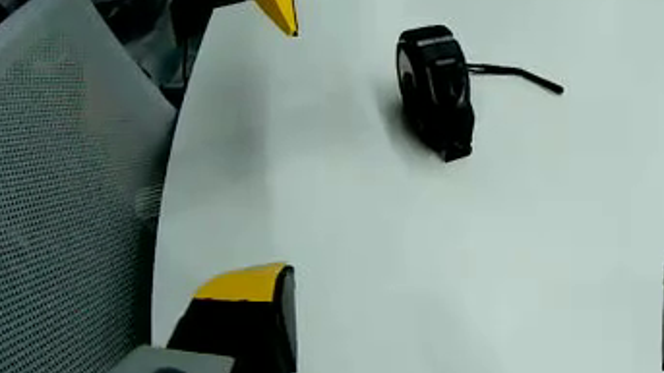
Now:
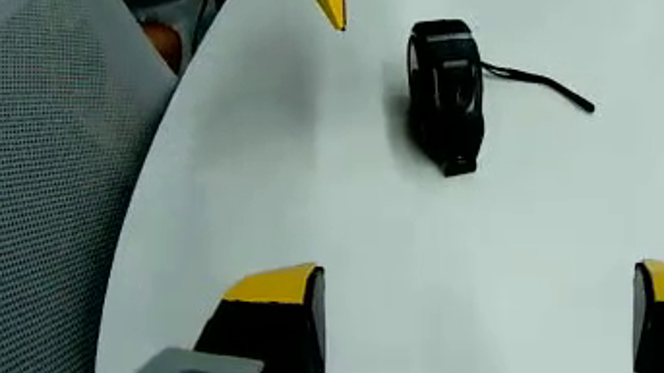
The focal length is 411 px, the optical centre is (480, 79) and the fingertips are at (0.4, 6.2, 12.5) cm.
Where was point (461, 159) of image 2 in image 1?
[458, 145]
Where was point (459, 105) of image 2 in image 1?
[453, 97]
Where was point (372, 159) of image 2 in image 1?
[375, 157]
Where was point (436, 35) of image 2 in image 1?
[424, 40]
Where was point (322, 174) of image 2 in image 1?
[329, 179]
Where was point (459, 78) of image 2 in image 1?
[450, 73]
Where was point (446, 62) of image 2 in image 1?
[437, 61]
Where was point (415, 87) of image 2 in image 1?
[405, 88]
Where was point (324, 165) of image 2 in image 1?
[331, 170]
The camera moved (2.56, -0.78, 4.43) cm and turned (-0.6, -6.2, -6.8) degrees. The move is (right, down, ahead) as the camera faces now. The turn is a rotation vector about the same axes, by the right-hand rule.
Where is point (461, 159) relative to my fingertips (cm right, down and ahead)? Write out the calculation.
Match in image 1: (458, 145)
Lens distortion: small
Without the rotation = (458, 145) rotated by (0.6, 6.2, 6.8) degrees = (495, 140)
Shift in x = 495 - 461 = 34 px
Pixels from centre = 495 - 480 = 15 px
Depth = (focal length * move right - pixels from centre * move ahead) / shift = (411 * 2.56 - 15 * 4.43) / 34 = (1052.16 - 66.45) / 34 = 985.71 / 34 = 29.0 cm
Right of the camera = (x - centre x) * depth / focal length = (461 - 480) * 29.0 / 411 = -1.3 cm
Down from the camera = (y - centre y) * depth / focal length = (159 - 79) * 29.0 / 411 = 5.6 cm
From the fingertips = (right, down, depth) - fingertips = (-1.3, 5.6, 29.0) - (0.4, 6.2, 12.5) = (-1.7, -0.6, 16.5) cm
Between the fingers? no
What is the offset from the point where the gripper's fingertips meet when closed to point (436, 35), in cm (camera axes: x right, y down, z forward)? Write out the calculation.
Match in image 1: (424, 40)
Lens distortion: small
Without the rotation = (424, 40) rotated by (0.6, 6.2, 6.8) degrees = (474, 32)
Shift in x = 474 - 436 = 38 px
Pixels from centre = 474 - 480 = -6 px
Depth = (focal length * move right - pixels from centre * move ahead) / shift = (411 * 2.56 - (-6) * 4.43) / 38 = (1052.16 - (-26.58)) / 38 = 1078.74 / 38 = 28.4 cm
Right of the camera = (x - centre x) * depth / focal length = (436 - 480) * 28.4 / 411 = -3.0 cm
Down from the camera = (y - centre y) * depth / focal length = (35 - 79) * 28.4 / 411 = -3.0 cm
From the fingertips = (right, down, depth) - fingertips = (-3.0, -3.0, 28.4) - (0.4, 6.2, 12.5) = (-3.4, -9.2, 15.9) cm
Between the fingers? no
